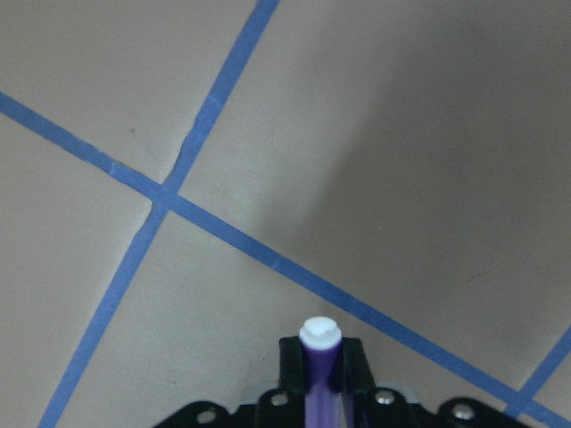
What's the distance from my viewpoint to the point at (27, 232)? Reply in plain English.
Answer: The z-distance from the camera to the point at (27, 232) is 23.4 cm.
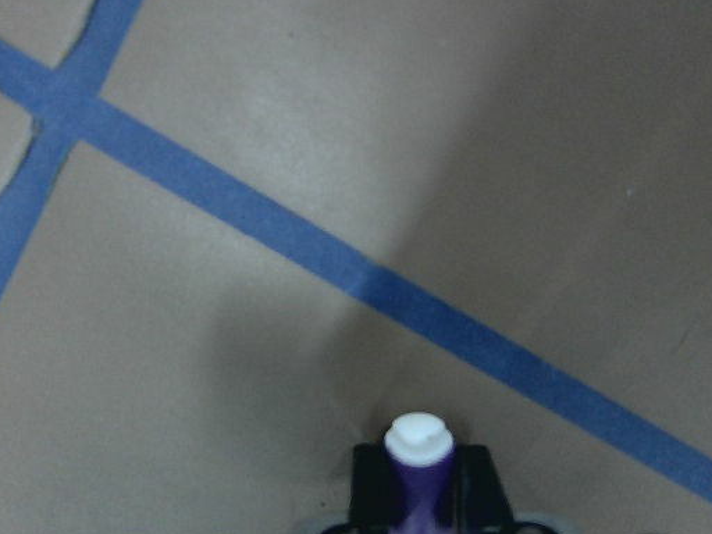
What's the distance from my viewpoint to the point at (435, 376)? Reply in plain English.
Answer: The z-distance from the camera to the point at (435, 376) is 15.2 cm.
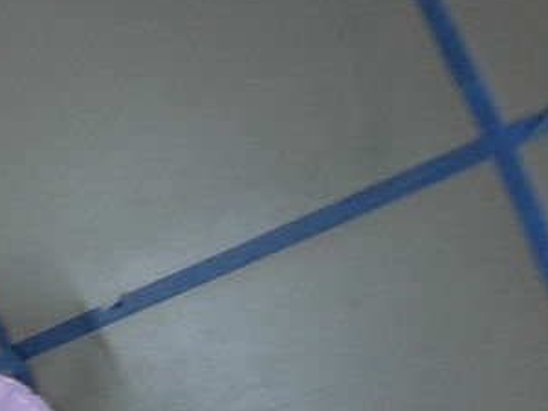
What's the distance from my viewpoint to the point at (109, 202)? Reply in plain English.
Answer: The z-distance from the camera to the point at (109, 202) is 38.6 cm.
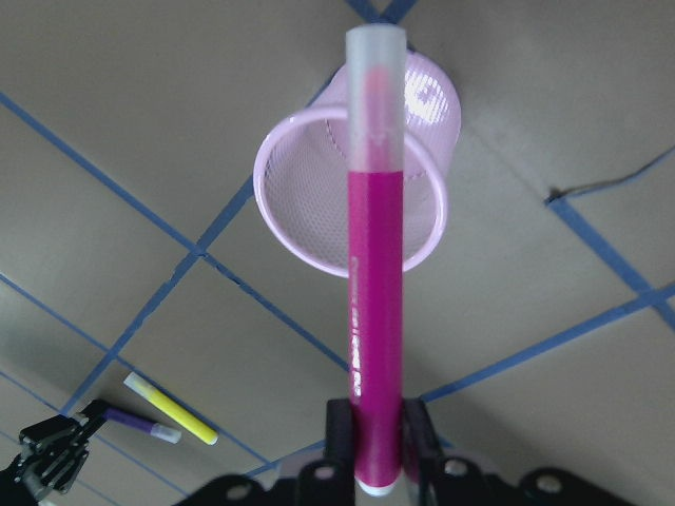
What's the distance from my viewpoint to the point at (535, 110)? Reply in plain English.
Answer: The z-distance from the camera to the point at (535, 110) is 26.8 cm.
